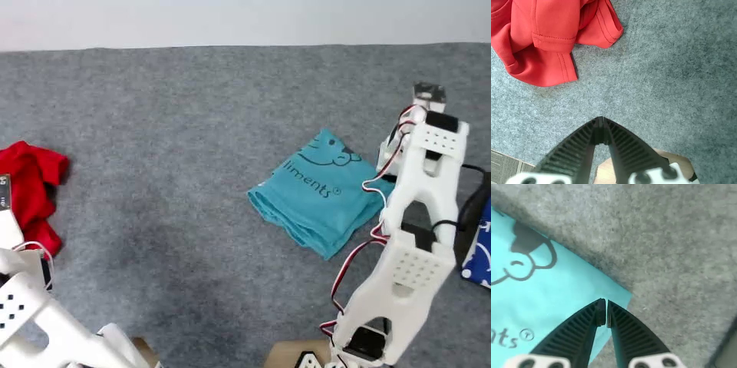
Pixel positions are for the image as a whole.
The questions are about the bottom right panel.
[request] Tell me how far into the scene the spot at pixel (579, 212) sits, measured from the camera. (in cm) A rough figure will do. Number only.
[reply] 13
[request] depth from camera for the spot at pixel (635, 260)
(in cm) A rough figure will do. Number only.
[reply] 15
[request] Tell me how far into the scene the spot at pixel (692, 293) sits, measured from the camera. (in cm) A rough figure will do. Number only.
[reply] 15
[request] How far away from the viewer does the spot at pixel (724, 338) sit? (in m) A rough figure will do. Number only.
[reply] 0.17
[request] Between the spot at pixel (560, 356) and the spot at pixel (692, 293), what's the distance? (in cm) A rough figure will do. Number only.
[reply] 12
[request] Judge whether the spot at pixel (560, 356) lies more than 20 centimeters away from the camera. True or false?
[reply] false
